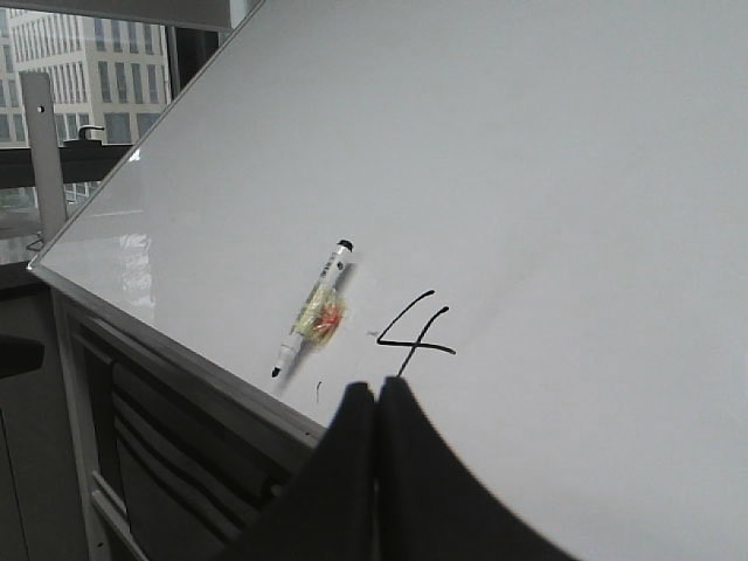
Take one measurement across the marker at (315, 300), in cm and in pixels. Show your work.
True size ≈ 12.9 cm
Edge pixels: (274, 376), (348, 241)
Apparent size = sqrt((348 - 274)^2 + (376 - 241)^2) = 154 px
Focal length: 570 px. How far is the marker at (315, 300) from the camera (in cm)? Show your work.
Depth = focal length * true size / apparent size = 570 * 12.9 / 154 = 47.7 cm
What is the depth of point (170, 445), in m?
0.68
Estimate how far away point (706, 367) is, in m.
0.31
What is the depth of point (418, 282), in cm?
45.4
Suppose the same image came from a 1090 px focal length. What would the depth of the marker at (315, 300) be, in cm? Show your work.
Depth = focal length * true size / apparent size = 1090 * 12.9 / 154 = 91.3 cm
